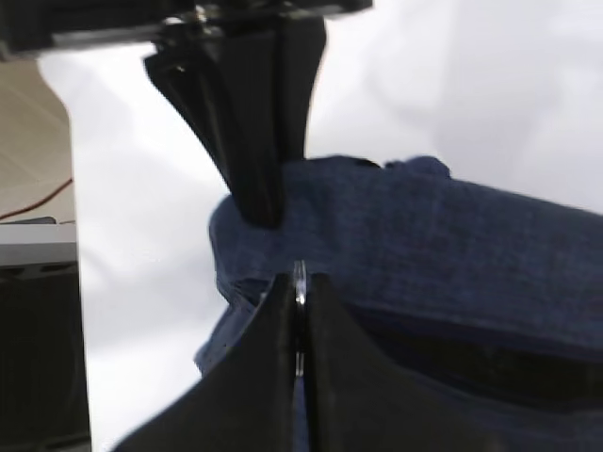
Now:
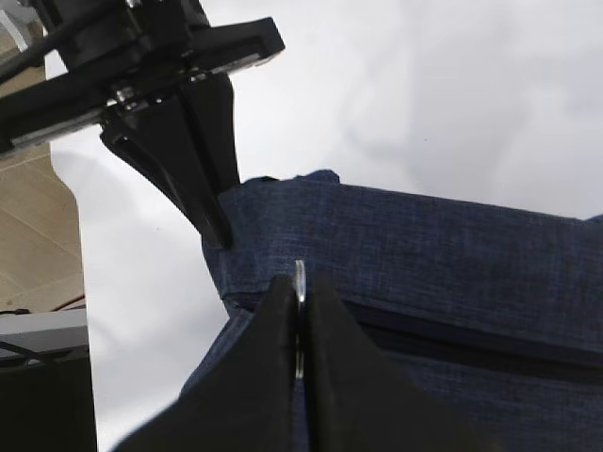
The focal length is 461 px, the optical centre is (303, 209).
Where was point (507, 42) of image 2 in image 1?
[549, 19]
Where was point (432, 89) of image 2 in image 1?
[468, 56]
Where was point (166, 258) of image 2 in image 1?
[169, 194]
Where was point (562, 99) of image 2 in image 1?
[592, 89]
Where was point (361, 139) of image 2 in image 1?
[389, 98]
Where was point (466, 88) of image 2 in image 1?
[502, 61]
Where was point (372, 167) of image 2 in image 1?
[397, 129]
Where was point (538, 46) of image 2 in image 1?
[578, 29]
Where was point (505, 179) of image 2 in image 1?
[527, 162]
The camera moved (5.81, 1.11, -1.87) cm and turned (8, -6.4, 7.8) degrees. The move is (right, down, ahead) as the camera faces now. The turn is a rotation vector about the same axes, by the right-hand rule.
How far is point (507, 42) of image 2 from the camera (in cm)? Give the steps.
Same point in image 1: (549, 19)
Lens distortion: small
With the camera's turn undone = (549, 19) rotated by (-8, 6.4, -7.8) degrees = (579, 46)
Parallax in x = 579 - 507 = 72 px
Pixels from centre = 579 - 303 = 276 px
Depth = (focal length * move right - pixels from centre * move ahead) / parallax = (461 * 5.81 - 276 * (-1.87)) / 72 = (2678.41 - (-516.12)) / 72 = 3194.53 / 72 = 44.4 cm
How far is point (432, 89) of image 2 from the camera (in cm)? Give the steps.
Same point in image 1: (468, 56)
Lens distortion: small
With the camera's turn undone = (468, 56) rotated by (-8, 6.4, -7.8) degrees = (502, 95)
Parallax in x = 502 - 432 = 70 px
Pixels from centre = 502 - 303 = 199 px
Depth = (focal length * move right - pixels from centre * move ahead) / parallax = (461 * 5.81 - 199 * (-1.87)) / 70 = (2678.41 - (-372.13)) / 70 = 3050.54 / 70 = 43.6 cm
